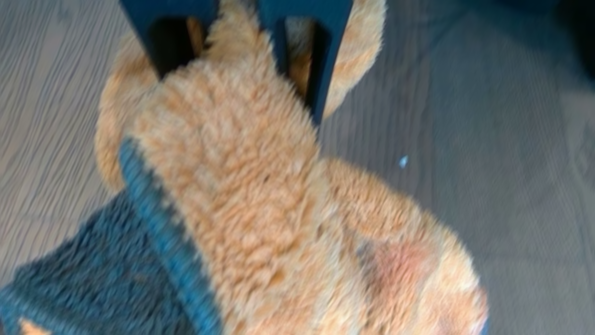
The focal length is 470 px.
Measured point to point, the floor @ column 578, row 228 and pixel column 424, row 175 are 0.14 m apart.
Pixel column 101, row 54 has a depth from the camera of 0.48 m.
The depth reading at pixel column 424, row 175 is 0.43 m.
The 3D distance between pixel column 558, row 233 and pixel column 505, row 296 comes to 0.08 m.
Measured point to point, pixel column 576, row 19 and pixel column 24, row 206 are 0.59 m apart.
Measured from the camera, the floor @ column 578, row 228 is 0.41 m away.
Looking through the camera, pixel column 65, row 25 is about 0.49 m away.
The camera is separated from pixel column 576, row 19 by 0.49 m.
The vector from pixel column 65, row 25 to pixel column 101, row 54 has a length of 0.06 m.
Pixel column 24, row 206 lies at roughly 0.42 m from the camera.
